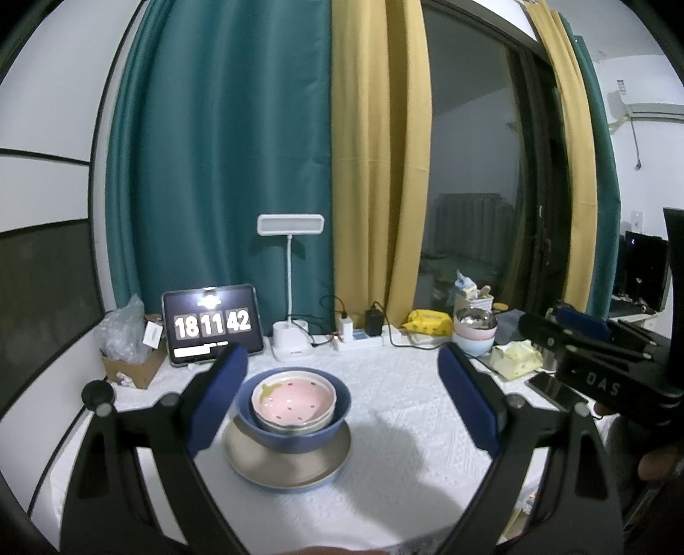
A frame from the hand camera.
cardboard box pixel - (133, 367)
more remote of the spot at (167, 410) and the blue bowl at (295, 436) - The blue bowl at (295, 436).
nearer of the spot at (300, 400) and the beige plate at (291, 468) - The beige plate at (291, 468).
